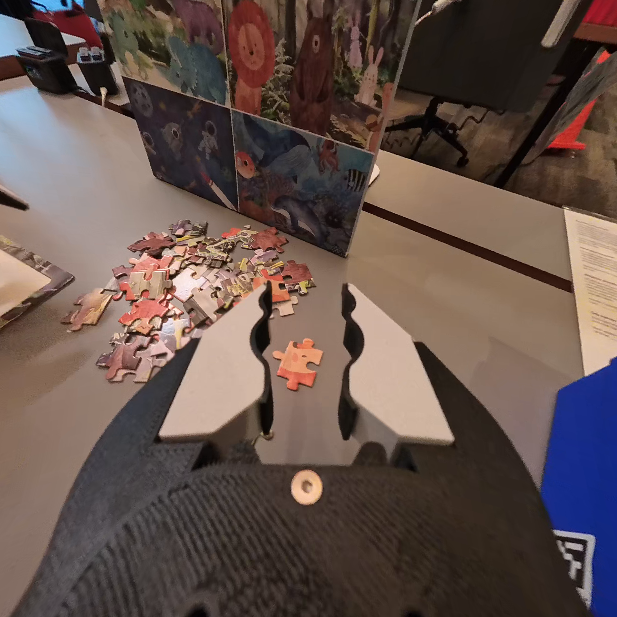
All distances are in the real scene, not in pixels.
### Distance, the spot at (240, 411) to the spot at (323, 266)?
23.8 cm.

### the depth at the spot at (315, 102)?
21.4 cm.

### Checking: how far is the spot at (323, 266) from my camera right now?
29.1 cm.

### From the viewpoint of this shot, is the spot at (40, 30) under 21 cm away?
No.

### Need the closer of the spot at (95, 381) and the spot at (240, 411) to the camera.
The spot at (240, 411).

